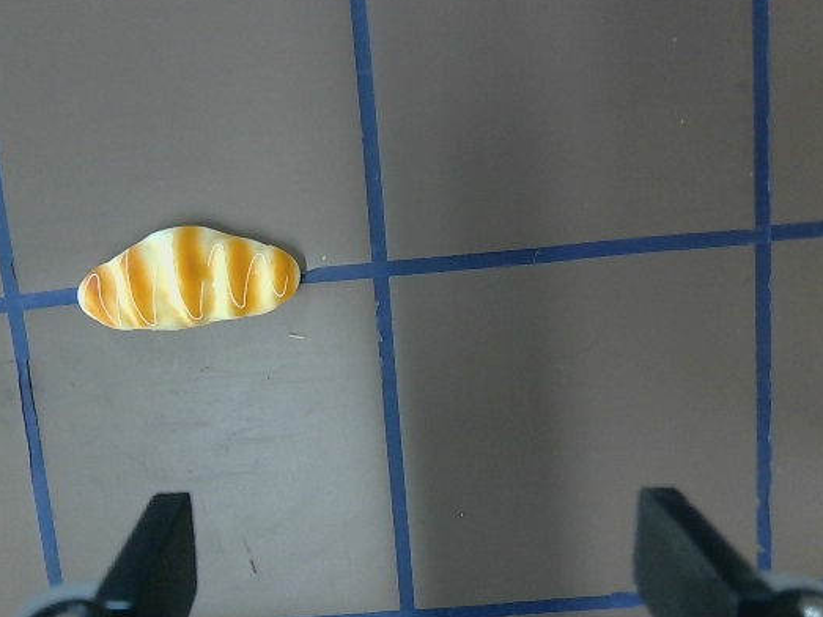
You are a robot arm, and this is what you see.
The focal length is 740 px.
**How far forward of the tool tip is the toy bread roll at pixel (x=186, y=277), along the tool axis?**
Roughly 0.289 m.

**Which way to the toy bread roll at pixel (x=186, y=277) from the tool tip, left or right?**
From what I can see, left.

